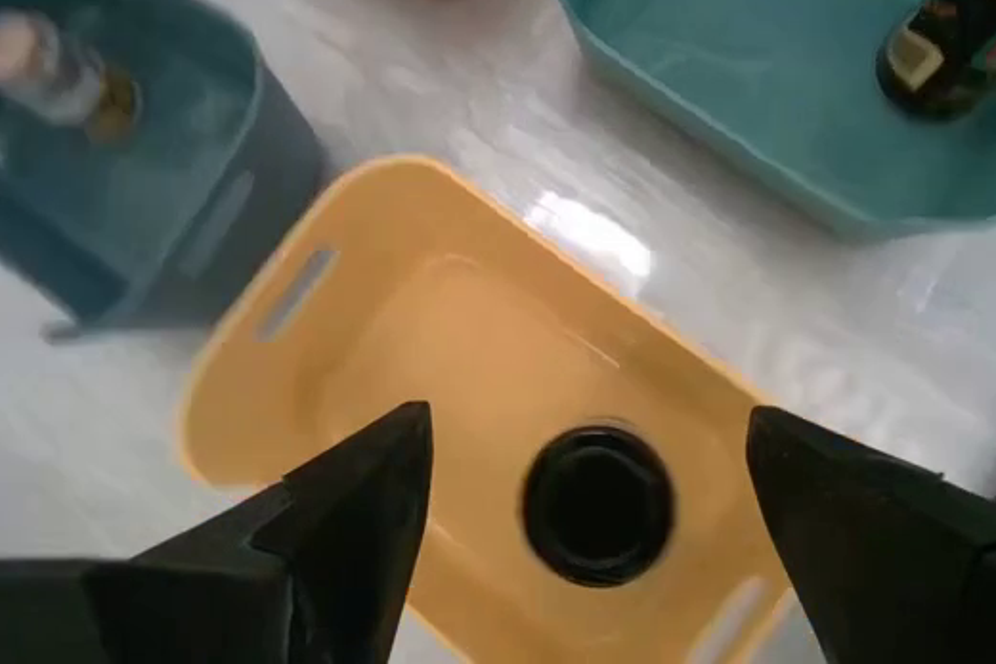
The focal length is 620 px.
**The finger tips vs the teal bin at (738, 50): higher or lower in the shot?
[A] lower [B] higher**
[A] lower

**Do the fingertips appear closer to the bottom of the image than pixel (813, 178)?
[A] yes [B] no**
[A] yes

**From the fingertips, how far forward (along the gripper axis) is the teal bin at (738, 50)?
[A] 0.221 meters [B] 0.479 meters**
[A] 0.221 meters

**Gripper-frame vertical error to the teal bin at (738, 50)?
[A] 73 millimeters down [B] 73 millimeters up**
[B] 73 millimeters up

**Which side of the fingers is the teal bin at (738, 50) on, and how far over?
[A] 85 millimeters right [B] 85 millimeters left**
[A] 85 millimeters right

